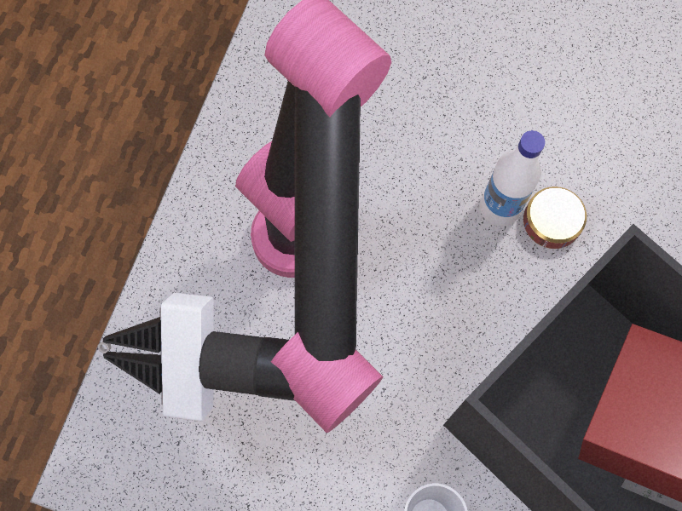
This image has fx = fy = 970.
Operator: Can you tell how far the point at (92, 71) is from the camera?
Robot: 2.43 m
Operator: Can you tell how far the can at (554, 217) is from the camera?
Robot: 1.37 m
Operator: Can you tell how far the point at (311, 75) is from the camera?
Robot: 0.95 m
Operator: Can you tell how far the point at (647, 356) is from the camera?
Robot: 1.18 m
